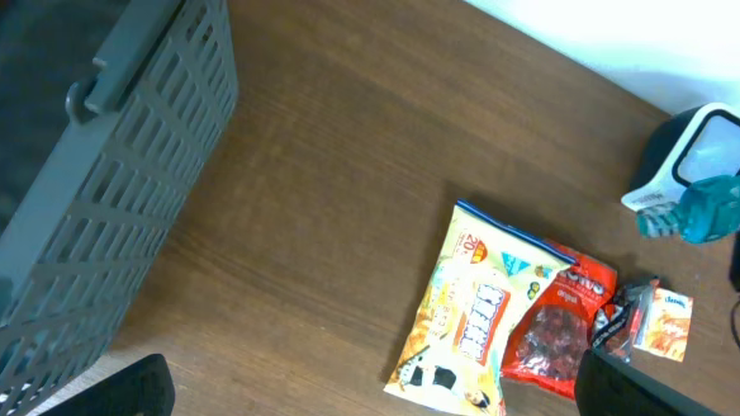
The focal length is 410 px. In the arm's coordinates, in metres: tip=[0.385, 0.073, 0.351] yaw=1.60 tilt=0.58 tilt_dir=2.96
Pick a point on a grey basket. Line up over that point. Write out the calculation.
Grey basket: at (65, 260)
Where the gripper would land: (330, 296)
Error right in the picture ≈ -0.158 m
Error up in the picture ≈ 0.029 m
Picture right, in the arm's axes = (cos(yaw), sin(yaw)) = (cos(1.60), sin(1.60)) = (-0.029, 1.000)
Picture up, in the arm's axes = (-sin(yaw), cos(yaw)) = (-1.000, -0.029)
Move = error right * picture right + error up * picture up = -0.158 * (-0.029, 1.000) + 0.029 * (-1.000, -0.029) = (-0.024, -0.159) m
Goal = tip + move = (0.385, 0.073) + (-0.024, -0.159) = (0.361, -0.086) m
Distance to move = sqrt((-0.024)^2 + (-0.159)^2) = 0.161 m
Already lined up (within 0.02 m)? 0.161 >= 0.02, so no
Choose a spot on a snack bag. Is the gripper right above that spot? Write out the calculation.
Snack bag: at (498, 265)
Where the gripper would land: (330, 296)
Error right in the picture ≈ 0.174 m
Error up in the picture ≈ 0.035 m
Picture right, in the arm's axes = (cos(yaw), sin(yaw)) = (cos(1.60), sin(1.60)) = (-0.029, 1.000)
Picture up, in the arm's axes = (-sin(yaw), cos(yaw)) = (-1.000, -0.029)
Move = error right * picture right + error up * picture up = 0.174 * (-0.029, 1.000) + 0.035 * (-1.000, -0.029) = (-0.040, 0.173) m
Goal = tip + move = (0.385, 0.073) + (-0.040, 0.173) = (0.345, 0.246) m
Distance to move = sqrt((-0.040)^2 + 0.173^2) = 0.178 m
Lined up (within 0.02 m)? 0.178 >= 0.02, so no
